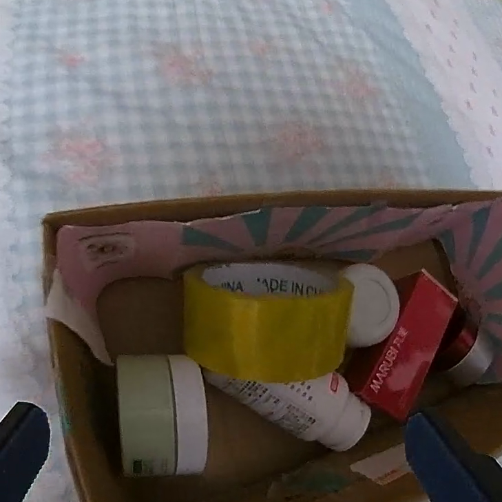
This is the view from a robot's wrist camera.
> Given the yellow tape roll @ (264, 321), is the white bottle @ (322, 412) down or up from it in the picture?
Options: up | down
down
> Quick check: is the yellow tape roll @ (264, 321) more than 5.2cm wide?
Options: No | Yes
Yes
